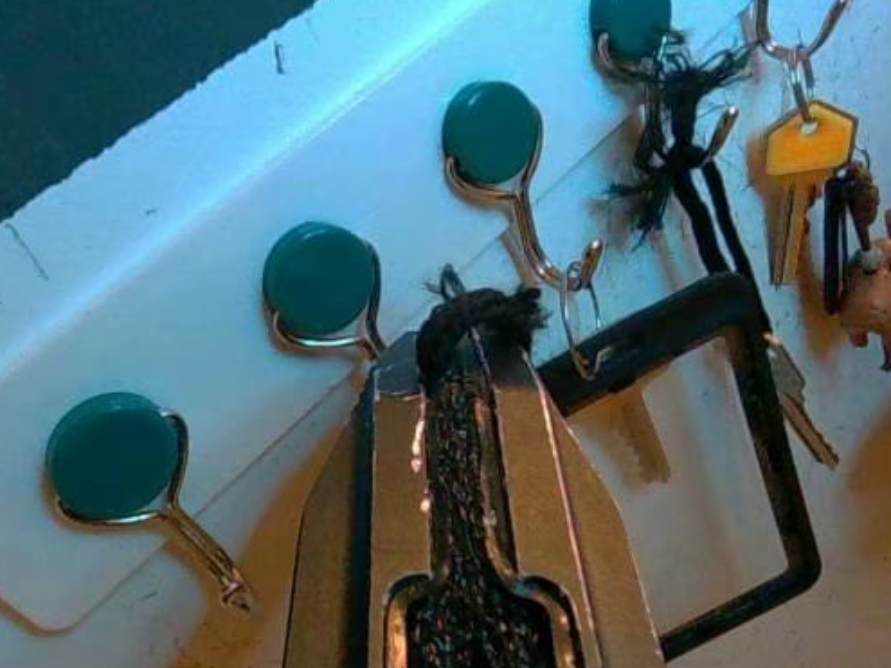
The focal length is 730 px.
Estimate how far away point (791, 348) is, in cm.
20.1
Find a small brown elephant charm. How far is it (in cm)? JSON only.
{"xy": [881, 294], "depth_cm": 20.0}
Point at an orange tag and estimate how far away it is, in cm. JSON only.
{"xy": [816, 146], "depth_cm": 17.9}
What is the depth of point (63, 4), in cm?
10.8
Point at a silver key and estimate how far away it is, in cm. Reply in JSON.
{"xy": [789, 379], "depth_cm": 17.9}
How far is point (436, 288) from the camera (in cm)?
14.2
